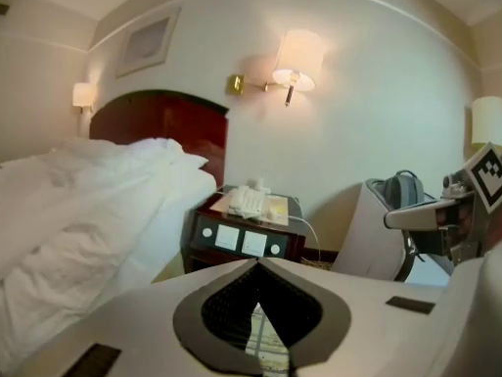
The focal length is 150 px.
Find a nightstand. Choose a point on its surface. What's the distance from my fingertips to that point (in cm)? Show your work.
Where the fingertips would meet: at (265, 250), depth ≈ 11.0 cm
Nightstand: at (274, 241), depth ≈ 56.9 cm
Forward = object depth - fingertip depth = 56.9 - 11.0 = 45.9 cm
Right of the fingertips ≈ 6.9 cm
Down from the fingertips ≈ 18.2 cm
Straight-line distance = √(forward² + right² + down²) = √(45.9² + 6.9² + 18.2²) = 49.9 cm
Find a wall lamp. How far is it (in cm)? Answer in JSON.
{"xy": [300, 56], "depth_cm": 58.9}
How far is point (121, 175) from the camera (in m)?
0.425
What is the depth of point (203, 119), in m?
0.957
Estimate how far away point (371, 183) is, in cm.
73.7
